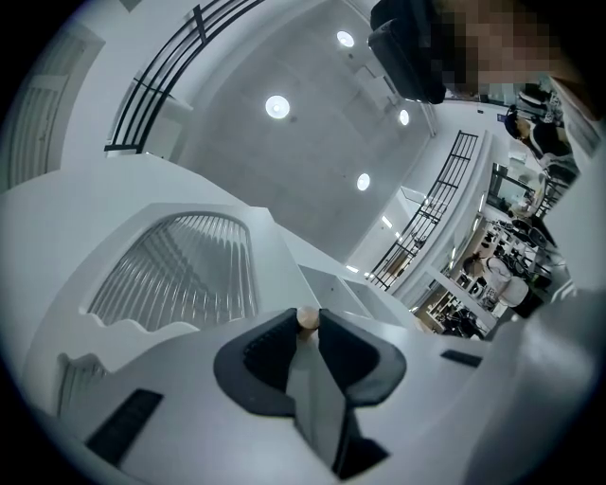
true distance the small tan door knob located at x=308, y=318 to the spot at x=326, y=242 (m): 5.4
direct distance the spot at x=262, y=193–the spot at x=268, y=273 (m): 4.3
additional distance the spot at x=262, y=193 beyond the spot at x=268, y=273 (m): 3.9
